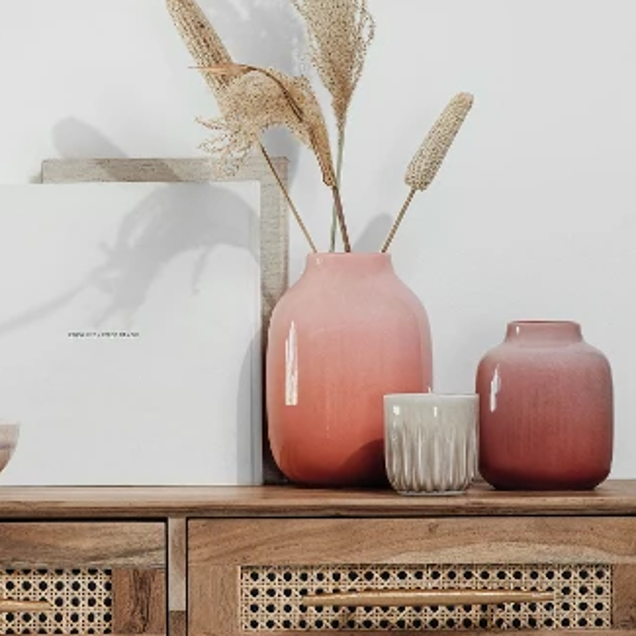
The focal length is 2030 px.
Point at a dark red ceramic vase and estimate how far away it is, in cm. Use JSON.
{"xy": [545, 409], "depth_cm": 189.2}
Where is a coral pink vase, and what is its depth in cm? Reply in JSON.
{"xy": [341, 366], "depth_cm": 192.8}
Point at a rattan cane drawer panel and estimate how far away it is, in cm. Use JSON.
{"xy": [298, 582], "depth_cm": 179.4}
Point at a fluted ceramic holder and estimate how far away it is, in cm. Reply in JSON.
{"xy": [431, 443], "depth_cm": 183.7}
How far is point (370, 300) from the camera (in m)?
1.952
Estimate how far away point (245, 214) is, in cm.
203.5
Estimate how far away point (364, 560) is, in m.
1.790
